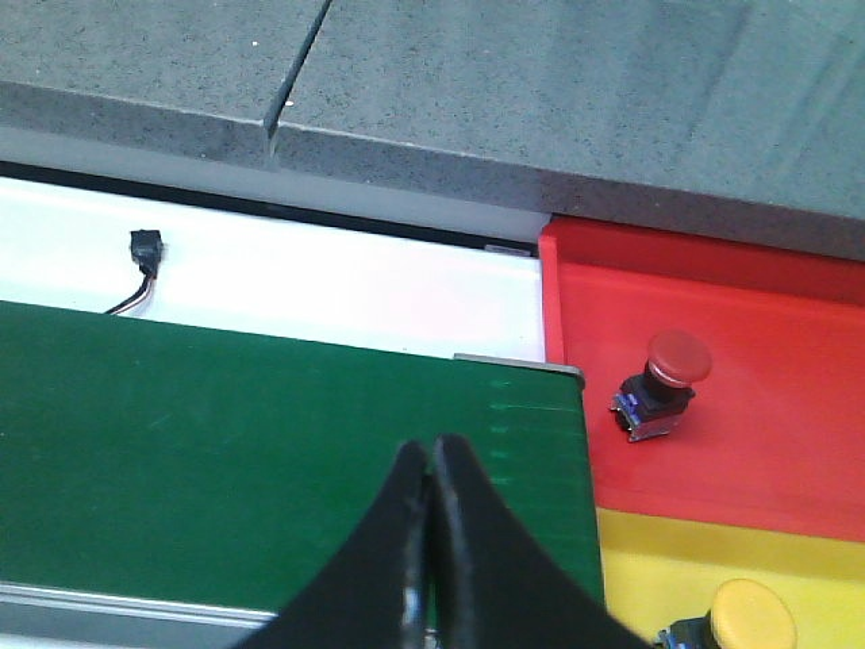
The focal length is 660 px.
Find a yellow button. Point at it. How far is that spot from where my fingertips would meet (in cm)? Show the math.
Where the fingertips would meet: at (445, 491), depth ≈ 11.7 cm
Yellow button: at (752, 618), depth ≈ 30.1 cm
Ahead = object depth - fingertip depth = 30.1 - 11.7 = 18.4 cm
Right of the fingertips ≈ 14.2 cm
Down from the fingertips ≈ 10.7 cm
Total distance = √(ahead² + right² + down²) = √(18.4² + 14.2² + 10.7²) = 25.6 cm
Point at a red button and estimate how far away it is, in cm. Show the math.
Location: (680, 358)
Edges: (649, 358), (711, 358)
Span in pixels = 711 - 649 = 62 px
Physical span ≈ 3.6 cm
Distance = focal length × physical span / span in pixels = 660 × 3.6 / 62 = 38.3 cm
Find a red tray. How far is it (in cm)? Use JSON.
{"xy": [764, 453], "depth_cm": 45.1}
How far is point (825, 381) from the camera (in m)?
0.50
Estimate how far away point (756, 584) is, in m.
0.31
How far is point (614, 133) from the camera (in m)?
0.53
